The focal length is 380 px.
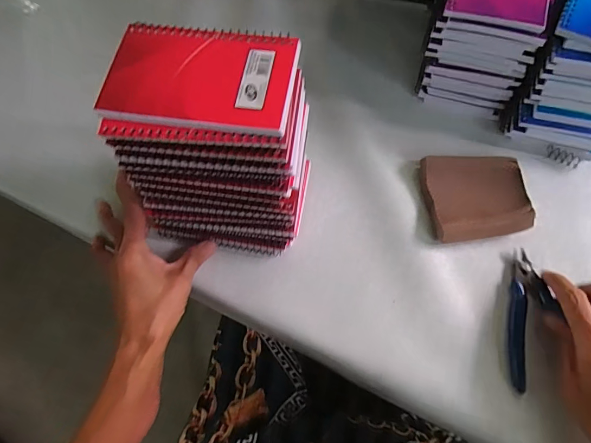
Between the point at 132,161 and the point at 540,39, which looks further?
the point at 540,39

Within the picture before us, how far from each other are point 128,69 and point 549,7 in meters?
0.344

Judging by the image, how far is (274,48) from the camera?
10.87 inches

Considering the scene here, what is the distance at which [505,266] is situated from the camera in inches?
13.69

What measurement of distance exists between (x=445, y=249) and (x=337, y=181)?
0.405 ft

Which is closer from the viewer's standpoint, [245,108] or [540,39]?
[245,108]

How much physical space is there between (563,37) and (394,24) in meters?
0.207

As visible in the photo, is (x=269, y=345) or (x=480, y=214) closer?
(x=480, y=214)

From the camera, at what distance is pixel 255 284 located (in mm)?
349

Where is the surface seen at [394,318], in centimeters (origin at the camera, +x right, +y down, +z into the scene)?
(8.8, 8.5, 33.6)

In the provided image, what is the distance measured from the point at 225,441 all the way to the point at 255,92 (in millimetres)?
381

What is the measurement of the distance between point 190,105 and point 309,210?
0.162m

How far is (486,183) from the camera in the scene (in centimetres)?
36.3

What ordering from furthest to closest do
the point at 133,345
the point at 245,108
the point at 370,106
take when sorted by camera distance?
1. the point at 370,106
2. the point at 133,345
3. the point at 245,108

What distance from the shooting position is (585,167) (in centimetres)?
38.6

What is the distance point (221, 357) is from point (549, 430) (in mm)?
362

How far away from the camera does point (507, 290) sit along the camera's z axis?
33.7 cm

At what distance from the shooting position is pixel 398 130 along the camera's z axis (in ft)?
1.378

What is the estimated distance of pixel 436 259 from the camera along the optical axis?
0.350 metres

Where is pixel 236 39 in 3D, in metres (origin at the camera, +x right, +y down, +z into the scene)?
(-0.044, -0.135, 0.282)

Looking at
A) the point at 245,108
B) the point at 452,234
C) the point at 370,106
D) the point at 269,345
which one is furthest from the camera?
the point at 269,345

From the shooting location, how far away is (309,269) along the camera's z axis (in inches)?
14.10

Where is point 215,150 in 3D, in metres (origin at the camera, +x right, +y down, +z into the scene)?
(-0.055, -0.049, 0.264)
